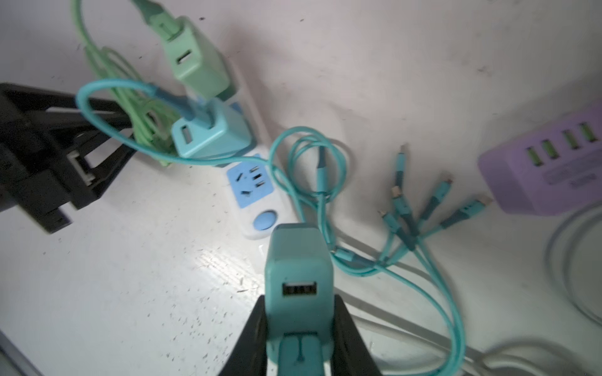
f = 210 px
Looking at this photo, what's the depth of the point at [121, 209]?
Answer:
About 23 cm.
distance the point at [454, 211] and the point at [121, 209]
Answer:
About 33 cm.
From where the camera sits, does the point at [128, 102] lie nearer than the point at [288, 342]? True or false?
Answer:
False.
